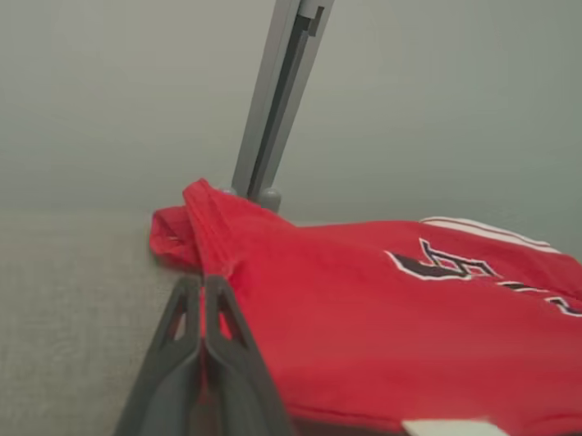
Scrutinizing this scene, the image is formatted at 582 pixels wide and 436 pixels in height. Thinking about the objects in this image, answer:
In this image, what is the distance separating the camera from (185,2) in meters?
0.471

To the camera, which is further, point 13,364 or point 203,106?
point 203,106

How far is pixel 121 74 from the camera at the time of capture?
1.601 ft

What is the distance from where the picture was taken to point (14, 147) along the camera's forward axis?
1.603 feet

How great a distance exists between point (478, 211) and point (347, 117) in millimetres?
348

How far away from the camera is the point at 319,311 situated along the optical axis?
222mm

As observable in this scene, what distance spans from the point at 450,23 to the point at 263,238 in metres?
0.499

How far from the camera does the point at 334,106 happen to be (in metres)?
0.621

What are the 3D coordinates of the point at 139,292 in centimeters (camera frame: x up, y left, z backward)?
(-4.6, 9.3, -23.4)

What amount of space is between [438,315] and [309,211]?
1.594ft

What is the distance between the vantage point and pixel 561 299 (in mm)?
306

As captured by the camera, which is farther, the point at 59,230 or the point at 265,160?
the point at 265,160

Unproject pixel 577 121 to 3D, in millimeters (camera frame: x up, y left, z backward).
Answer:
(155, -462, -758)

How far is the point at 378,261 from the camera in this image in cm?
26.5

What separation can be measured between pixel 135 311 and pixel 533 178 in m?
0.792

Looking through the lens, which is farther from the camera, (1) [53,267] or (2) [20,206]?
(2) [20,206]

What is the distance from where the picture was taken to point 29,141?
0.491 meters

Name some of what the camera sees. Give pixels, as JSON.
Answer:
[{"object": "red hem", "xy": [384, 420]}]
